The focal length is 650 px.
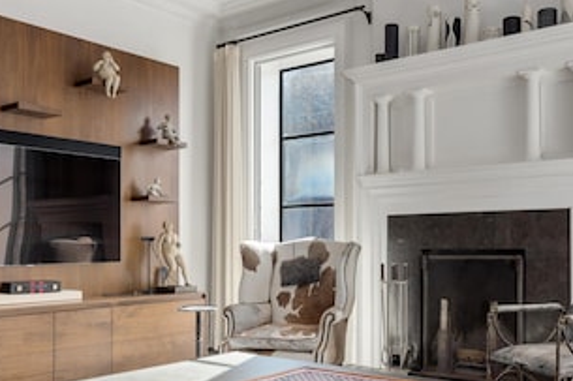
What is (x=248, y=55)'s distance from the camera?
583 cm

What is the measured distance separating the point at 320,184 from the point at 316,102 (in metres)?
0.73

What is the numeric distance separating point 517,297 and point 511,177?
2.50 feet

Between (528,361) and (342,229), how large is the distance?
2371 millimetres

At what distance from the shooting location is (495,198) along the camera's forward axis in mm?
4093

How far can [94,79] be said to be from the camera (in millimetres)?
4953

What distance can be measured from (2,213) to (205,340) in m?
1.68

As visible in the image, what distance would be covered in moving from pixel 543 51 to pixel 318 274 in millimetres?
1981

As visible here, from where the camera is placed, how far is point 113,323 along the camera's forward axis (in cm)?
447

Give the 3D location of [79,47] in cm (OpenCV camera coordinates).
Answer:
(-150, -103, 505)

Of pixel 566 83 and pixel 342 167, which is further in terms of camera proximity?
pixel 342 167

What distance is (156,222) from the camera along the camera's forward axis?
541 centimetres

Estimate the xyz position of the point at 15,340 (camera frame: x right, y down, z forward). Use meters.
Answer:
(-1.60, 0.91, 3.97)

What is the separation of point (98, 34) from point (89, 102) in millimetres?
602

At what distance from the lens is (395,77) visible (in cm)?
462

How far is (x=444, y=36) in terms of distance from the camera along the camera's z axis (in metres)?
4.47

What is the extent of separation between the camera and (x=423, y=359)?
4373 mm

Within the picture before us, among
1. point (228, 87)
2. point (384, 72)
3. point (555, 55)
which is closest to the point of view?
point (555, 55)

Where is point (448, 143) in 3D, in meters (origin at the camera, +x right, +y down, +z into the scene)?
(1.12, -0.32, 4.44)

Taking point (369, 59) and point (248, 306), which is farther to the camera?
point (369, 59)

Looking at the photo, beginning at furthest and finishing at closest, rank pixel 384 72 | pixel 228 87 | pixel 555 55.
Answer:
1. pixel 228 87
2. pixel 384 72
3. pixel 555 55

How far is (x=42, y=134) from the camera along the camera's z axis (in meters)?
4.76
